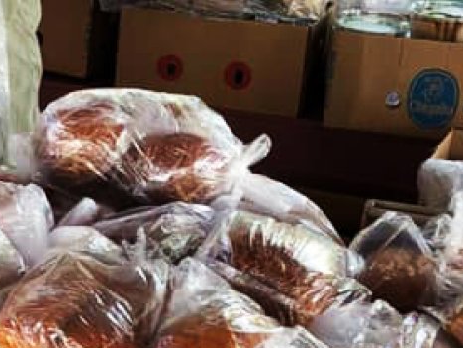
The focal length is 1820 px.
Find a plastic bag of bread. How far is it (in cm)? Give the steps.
Position in the image: (140, 147)
Edge pixels: (34, 139), (264, 156)
Span in pixels = sqrt((264 - 34)**2 + (156 - 139)**2) = 231 px
Physical span ~ 31.8 cm
Distance = focal length * physical span / span in pixels = 1820 * 31.8 / 231 = 250.5 cm
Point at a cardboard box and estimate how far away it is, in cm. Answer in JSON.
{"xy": [434, 85], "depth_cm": 361.2}
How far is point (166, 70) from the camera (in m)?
4.093
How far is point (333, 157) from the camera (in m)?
3.663
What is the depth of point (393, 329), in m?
2.167
